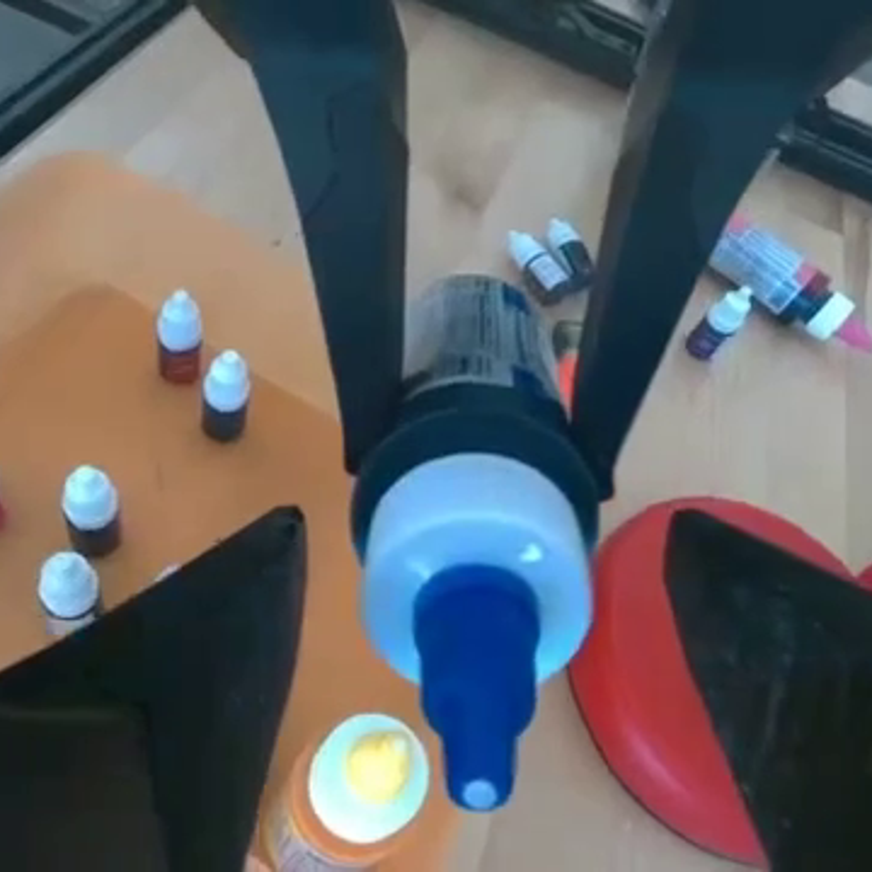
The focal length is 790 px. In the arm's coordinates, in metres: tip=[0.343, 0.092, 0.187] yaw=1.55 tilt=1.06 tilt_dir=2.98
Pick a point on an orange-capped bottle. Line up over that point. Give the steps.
Orange-capped bottle: pixel (354, 776)
Where the gripper would land: (487, 567)
Error right in the picture ≈ -0.001 m
Error up in the picture ≈ -0.002 m
Picture right, in the arm's axes = (cos(yaw), sin(yaw)) = (cos(1.55), sin(1.55)) = (0.021, 1.000)
Picture up, in the arm's axes = (-sin(yaw), cos(yaw)) = (-1.000, 0.021)
Move = error right × picture right + error up × picture up = -0.001 × (0.021, 1.000) + (-0.002) × (-1.000, 0.021) = (0.002, -0.001) m
New position = tip + move = (0.343, 0.092) + (0.002, -0.001) = (0.345, 0.091) m
Length of the move = √(0.002² + (-0.001)²) = 0.002 m
Lined up already (within 0.02 m)? 0.002 < 0.02, so yes
